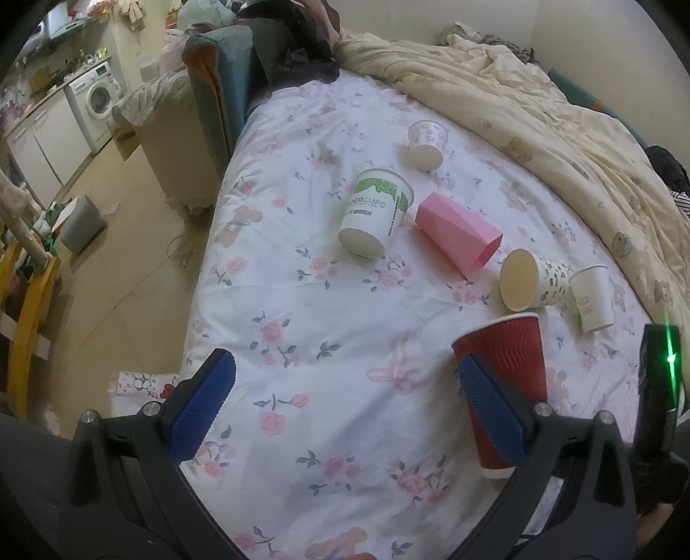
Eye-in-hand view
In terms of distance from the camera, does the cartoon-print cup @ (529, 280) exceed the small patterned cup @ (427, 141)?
No
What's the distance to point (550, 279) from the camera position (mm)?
Roughly 225 millimeters.
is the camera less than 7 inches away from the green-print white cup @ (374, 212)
No
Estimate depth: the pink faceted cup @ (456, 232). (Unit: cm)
The depth is 26.4 centimeters.
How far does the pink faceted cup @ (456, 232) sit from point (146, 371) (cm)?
About 89.3 centimeters, straight-line.
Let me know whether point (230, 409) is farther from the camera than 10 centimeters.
Yes
